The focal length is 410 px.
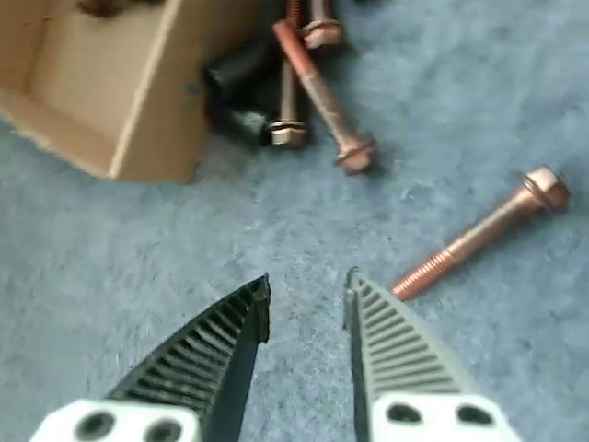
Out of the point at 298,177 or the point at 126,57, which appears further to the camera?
the point at 126,57

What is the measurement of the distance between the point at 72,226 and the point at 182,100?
0.13 meters

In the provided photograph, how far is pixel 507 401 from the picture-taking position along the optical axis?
0.17m

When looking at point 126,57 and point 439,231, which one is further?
point 126,57

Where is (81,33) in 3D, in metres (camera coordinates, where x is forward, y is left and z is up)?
(0.254, 0.130, 0.114)

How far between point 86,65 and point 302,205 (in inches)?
6.49

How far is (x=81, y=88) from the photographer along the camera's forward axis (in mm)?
254

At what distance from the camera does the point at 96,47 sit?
0.25m

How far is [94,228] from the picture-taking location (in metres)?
0.26

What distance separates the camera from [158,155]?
19.4cm

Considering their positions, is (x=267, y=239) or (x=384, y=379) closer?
(x=384, y=379)

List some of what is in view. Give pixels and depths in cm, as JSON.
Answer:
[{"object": "bolt", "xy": [479, 235], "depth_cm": 16.3}]

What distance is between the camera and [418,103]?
0.18 meters

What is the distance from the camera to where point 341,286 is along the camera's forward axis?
19.3cm

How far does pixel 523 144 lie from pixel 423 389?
4.70 inches

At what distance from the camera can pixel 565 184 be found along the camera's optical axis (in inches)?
6.18

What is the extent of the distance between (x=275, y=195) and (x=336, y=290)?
5.5cm

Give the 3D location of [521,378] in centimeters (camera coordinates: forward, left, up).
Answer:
(16.6, -9.0, -6.2)
